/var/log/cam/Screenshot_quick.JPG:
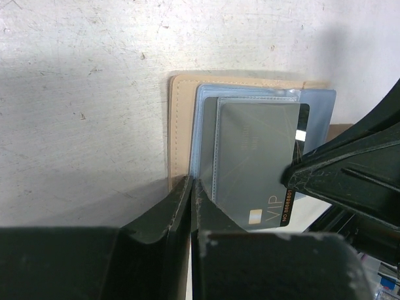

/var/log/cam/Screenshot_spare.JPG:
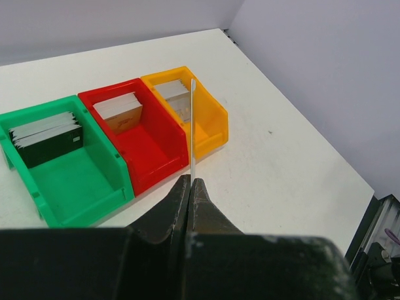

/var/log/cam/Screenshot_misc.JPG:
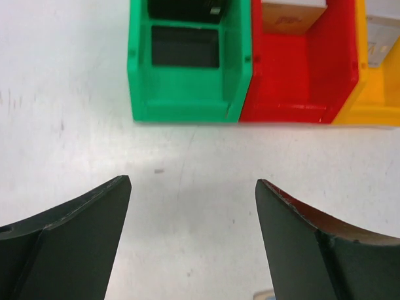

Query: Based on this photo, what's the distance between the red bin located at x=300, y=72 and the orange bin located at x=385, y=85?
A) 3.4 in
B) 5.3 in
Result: B)
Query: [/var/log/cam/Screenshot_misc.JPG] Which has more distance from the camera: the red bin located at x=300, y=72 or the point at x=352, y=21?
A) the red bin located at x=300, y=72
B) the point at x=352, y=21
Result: A)
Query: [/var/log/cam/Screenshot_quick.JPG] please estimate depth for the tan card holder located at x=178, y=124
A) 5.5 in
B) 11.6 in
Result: A)
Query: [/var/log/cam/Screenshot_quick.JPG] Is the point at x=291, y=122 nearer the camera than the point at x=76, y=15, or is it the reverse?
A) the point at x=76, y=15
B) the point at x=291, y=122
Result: A)
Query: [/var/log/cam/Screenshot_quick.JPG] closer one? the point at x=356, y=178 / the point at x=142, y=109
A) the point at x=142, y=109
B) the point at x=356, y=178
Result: A)
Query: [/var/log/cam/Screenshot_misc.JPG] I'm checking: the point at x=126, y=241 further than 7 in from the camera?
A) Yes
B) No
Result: A)
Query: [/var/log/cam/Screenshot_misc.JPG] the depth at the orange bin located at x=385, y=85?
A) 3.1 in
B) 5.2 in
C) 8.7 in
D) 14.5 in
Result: D)
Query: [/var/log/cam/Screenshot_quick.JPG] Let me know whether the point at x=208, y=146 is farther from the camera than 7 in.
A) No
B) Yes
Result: A)
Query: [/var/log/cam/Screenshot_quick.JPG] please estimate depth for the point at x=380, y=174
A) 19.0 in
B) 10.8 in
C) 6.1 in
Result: C)
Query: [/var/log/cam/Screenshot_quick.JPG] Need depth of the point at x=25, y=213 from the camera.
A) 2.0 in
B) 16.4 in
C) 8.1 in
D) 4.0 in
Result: D)
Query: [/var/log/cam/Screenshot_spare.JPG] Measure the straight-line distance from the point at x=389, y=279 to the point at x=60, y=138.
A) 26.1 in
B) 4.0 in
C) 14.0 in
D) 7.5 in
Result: A)
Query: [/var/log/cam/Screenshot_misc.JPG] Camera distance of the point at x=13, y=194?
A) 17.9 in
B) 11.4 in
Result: B)
